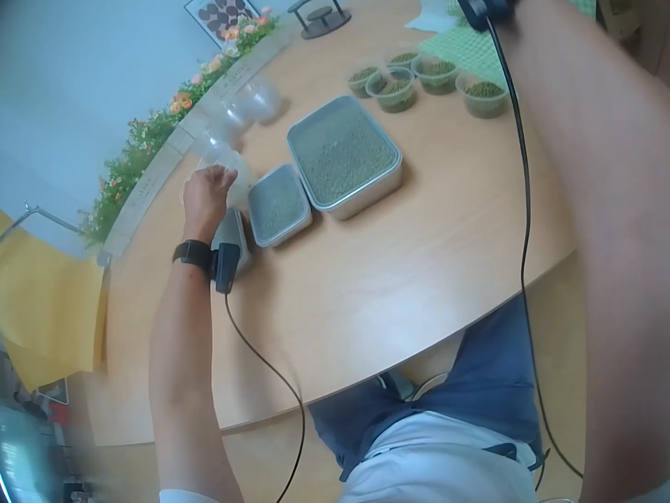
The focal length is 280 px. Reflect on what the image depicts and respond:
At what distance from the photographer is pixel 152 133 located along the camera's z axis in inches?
26.39

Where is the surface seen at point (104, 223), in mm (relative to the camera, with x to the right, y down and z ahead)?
(-740, -79, 678)

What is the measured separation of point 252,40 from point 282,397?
37.62 inches

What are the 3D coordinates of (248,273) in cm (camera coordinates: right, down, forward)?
(-15.2, 3.9, 48.3)

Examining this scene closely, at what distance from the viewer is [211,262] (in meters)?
0.37

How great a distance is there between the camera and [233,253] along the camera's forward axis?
382 millimetres

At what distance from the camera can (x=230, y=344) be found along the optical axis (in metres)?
0.43

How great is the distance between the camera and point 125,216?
2.423ft

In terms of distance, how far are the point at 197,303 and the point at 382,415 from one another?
40.7cm

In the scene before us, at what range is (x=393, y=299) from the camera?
36.2cm

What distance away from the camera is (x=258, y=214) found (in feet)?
1.59

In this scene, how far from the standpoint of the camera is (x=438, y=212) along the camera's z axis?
1.265ft

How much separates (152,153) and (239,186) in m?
0.48

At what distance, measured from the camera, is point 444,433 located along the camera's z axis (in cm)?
35.4

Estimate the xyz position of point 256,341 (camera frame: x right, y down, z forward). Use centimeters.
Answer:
(-12.6, 14.3, 42.6)

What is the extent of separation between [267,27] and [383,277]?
0.89 meters
